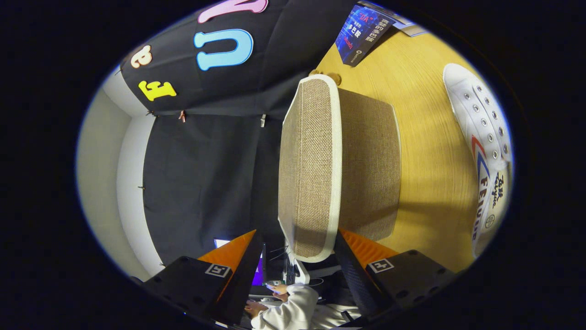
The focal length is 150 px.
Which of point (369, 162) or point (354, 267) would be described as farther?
point (369, 162)

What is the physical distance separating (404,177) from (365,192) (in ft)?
0.331

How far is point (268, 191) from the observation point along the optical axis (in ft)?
3.432

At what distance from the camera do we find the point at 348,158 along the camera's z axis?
0.597ft

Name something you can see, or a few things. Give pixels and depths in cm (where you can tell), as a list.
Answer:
- beige woven storage box (373,165): 19.6 cm
- white canvas shoe (485,142)
- wooden table (430,183)
- dark blue printed card (361,32)
- white sleeve (288,307)

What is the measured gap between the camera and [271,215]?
103.3cm

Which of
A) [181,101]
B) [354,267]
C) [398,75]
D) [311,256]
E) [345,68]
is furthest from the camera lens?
[181,101]

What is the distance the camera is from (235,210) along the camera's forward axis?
3.211 ft

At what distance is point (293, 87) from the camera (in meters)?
0.807

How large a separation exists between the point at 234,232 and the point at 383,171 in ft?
3.576

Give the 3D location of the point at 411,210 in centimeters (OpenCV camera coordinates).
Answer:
(19.3, 7.6, 19.2)

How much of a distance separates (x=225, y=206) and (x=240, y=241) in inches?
39.19

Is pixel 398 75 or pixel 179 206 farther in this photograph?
pixel 179 206

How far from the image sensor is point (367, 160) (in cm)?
19.2

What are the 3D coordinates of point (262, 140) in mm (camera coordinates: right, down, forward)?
(-256, -260, 1075)

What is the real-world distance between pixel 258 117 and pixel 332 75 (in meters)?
0.816

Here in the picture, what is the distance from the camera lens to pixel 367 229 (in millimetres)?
193

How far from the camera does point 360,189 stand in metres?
0.187
